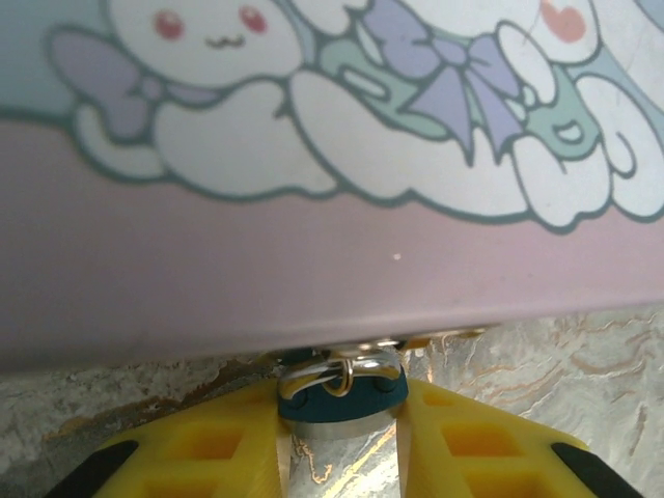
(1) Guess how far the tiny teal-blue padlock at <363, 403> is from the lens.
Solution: Close to 7.6 cm.
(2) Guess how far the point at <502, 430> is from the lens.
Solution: Close to 6.8 cm.
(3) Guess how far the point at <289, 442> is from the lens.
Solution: Close to 9.1 cm.
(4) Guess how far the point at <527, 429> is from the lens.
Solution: Close to 6.7 cm.
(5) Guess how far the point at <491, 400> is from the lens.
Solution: Close to 13.8 cm.
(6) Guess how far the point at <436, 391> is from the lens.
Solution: Close to 8.2 cm.
